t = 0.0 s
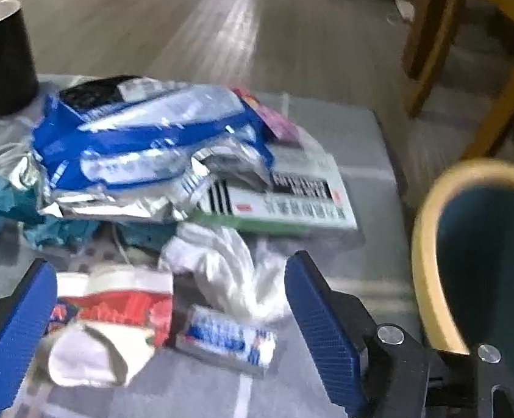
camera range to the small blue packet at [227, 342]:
21.4 cm
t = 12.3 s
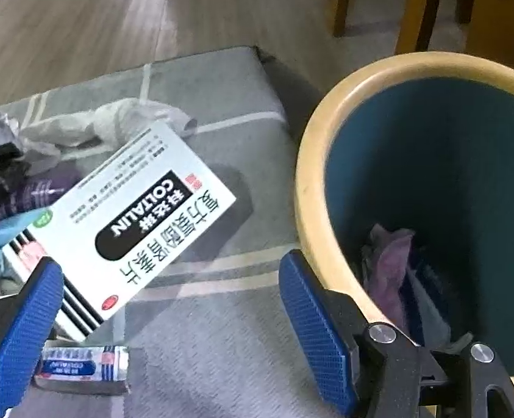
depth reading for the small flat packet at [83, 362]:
17.4 cm
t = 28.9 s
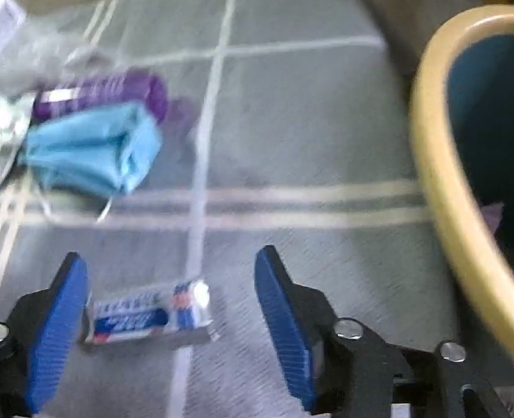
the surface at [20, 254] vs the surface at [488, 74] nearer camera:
The surface at [20, 254]
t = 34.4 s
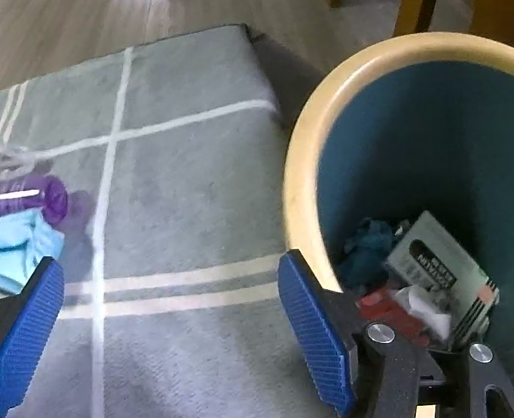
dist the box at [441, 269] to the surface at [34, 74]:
85.4 cm
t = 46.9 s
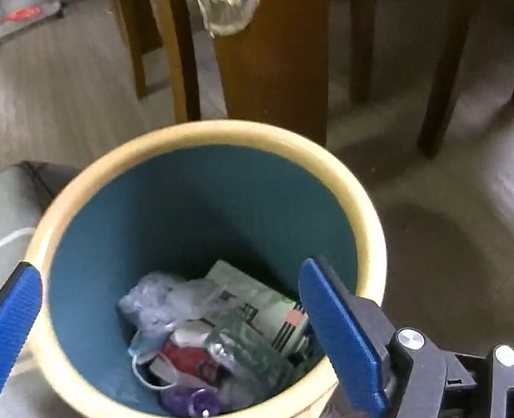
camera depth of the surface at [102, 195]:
30.5 cm
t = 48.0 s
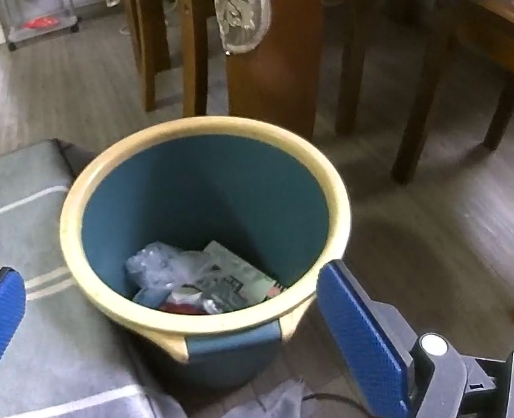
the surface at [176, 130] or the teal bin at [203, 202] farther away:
The teal bin at [203, 202]
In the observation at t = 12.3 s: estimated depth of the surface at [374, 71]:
25.6 cm
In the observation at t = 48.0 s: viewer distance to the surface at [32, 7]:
131.2 cm
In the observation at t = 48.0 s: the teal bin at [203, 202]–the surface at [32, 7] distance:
154.7 cm
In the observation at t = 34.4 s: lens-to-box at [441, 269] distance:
33.4 cm
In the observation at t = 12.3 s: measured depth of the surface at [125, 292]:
19.1 cm
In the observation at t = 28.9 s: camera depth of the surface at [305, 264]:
16.8 cm
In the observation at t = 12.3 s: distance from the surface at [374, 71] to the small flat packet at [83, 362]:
26.8 cm
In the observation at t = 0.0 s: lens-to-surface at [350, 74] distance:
93.0 cm
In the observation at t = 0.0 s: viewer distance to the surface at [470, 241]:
37.5 cm
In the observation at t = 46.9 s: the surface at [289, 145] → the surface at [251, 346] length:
19.9 cm
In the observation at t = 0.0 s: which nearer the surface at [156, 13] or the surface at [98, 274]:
The surface at [98, 274]
